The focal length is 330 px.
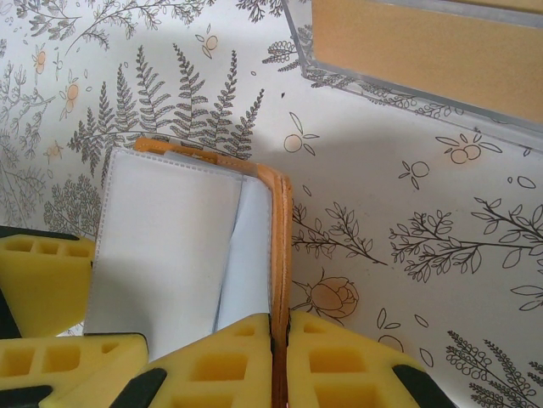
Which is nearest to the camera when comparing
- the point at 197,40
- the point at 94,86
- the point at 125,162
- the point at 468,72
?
the point at 468,72

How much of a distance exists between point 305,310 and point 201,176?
6.8 cm

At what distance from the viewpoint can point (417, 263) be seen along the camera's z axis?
11.5 centimetres

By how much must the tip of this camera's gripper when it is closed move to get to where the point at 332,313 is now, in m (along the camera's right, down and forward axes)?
(0.022, 0.007, 0.036)

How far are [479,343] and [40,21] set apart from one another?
1.142ft

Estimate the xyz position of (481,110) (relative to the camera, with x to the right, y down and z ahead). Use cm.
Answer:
(6.4, -2.9, 10.1)

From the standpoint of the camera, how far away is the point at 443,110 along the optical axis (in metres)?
0.11

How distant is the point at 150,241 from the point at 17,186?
0.690ft

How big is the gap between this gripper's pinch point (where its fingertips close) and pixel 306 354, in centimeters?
2.7

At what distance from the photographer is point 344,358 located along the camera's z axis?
0.07 m

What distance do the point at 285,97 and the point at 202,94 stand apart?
0.05 metres

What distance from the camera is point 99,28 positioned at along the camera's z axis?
21.8 cm

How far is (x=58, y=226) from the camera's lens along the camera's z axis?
9.07 inches

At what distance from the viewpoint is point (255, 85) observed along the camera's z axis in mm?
153

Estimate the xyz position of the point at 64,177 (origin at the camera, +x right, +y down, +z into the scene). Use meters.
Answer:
(-0.146, -0.018, 0.229)

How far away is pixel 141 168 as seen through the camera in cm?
12.5

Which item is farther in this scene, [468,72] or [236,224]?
[236,224]

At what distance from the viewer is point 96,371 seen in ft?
0.34

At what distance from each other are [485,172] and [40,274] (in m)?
0.18

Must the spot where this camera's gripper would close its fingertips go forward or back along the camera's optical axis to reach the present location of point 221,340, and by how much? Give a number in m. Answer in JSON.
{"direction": "back", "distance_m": 0.019}

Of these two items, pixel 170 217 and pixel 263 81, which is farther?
pixel 263 81

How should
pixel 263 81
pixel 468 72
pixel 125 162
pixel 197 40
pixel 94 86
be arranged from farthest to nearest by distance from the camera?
pixel 94 86, pixel 197 40, pixel 263 81, pixel 125 162, pixel 468 72

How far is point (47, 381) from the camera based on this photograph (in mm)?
96

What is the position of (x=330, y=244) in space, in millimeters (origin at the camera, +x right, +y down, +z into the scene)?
(22, 16, 131)

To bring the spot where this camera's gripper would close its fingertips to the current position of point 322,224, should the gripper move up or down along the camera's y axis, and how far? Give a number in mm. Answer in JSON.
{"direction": "up", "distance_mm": 27}

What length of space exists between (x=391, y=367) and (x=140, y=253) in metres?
0.10

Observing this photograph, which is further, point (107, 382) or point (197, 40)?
point (197, 40)
